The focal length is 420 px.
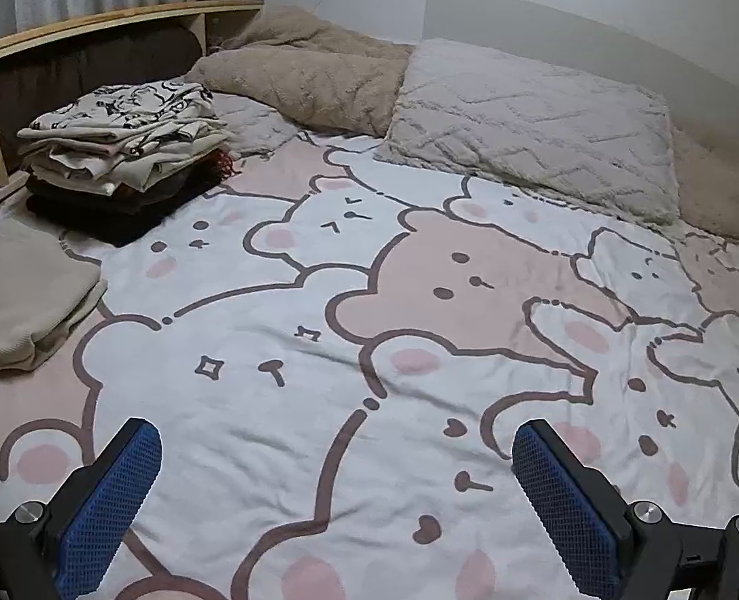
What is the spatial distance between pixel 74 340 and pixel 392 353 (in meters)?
0.33

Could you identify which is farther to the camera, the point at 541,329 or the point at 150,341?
the point at 541,329

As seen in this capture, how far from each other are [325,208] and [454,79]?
479mm

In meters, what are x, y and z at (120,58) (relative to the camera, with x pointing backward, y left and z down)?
(-0.737, 0.568, -0.569)

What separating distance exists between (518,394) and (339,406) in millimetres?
169

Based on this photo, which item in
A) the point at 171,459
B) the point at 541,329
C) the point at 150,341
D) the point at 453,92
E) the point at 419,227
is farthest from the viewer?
the point at 453,92

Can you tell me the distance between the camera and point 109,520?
72 mm

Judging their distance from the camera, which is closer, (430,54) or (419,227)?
(419,227)

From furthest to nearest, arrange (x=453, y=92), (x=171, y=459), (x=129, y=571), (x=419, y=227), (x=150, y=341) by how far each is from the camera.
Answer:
1. (x=453, y=92)
2. (x=419, y=227)
3. (x=150, y=341)
4. (x=171, y=459)
5. (x=129, y=571)

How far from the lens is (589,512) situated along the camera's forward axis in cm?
7.1

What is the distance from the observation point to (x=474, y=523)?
0.27 meters

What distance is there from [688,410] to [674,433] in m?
0.05

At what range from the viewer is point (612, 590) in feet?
0.18

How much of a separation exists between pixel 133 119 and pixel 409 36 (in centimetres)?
98.7

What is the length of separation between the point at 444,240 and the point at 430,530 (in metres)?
0.41

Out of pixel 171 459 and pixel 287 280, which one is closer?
pixel 171 459

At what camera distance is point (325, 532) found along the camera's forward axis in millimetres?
261

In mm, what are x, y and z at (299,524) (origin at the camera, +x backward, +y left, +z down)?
(-264, 47, 158)

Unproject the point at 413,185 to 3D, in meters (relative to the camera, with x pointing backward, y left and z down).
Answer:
(-0.733, -0.079, -0.203)

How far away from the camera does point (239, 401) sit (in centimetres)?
34.5

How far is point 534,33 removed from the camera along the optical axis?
1.03 m

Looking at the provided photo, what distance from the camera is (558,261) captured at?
579 millimetres

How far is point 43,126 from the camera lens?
1.511 feet
